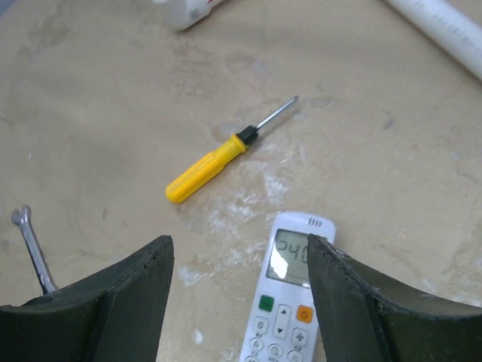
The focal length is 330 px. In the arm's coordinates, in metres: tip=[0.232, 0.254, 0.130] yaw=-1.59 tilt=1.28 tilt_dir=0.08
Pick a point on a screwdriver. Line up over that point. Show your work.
Screwdriver: pixel (210, 165)
Spot straight below the gripper: (281, 277)
Gap right in the image: about -0.057 m
Gap up in the image: about 0.098 m
Image right, in the arm's axes = (cos(yaw), sin(yaw)) = (cos(-1.59), sin(-1.59)) = (-0.019, -1.000)
Image up, in the arm's axes = (-sin(yaw), cos(yaw)) = (1.000, -0.019)
Move = gap right * image right + gap up * image up = -0.057 * (-0.019, -1.000) + 0.098 * (1.000, -0.019) = (0.099, 0.055) m
Goal = tip + move = (0.232, 0.254) + (0.099, 0.055) = (0.331, 0.309) m
Distance to move = sqrt(0.099^2 + 0.055^2) = 0.113 m
Lined up to begin with (within 0.02 m)? 0.113 >= 0.02, so no
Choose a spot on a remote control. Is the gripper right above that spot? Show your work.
Remote control: pixel (281, 333)
Spot straight below the gripper: (281, 277)
Gap right in the image: about -0.001 m
Gap up in the image: about -0.035 m
Image right, in the arm's axes = (cos(yaw), sin(yaw)) = (cos(-1.59), sin(-1.59)) = (-0.019, -1.000)
Image up, in the arm's axes = (-sin(yaw), cos(yaw)) = (1.000, -0.019)
Move = gap right * image right + gap up * image up = -0.001 * (-0.019, -1.000) + (-0.035) * (1.000, -0.019) = (-0.035, 0.002) m
Goal = tip + move = (0.232, 0.254) + (-0.035, 0.002) = (0.197, 0.256) m
Distance to move = sqrt((-0.035)^2 + 0.002^2) = 0.035 m
Lined up (within 0.02 m)? 0.035 >= 0.02, so no
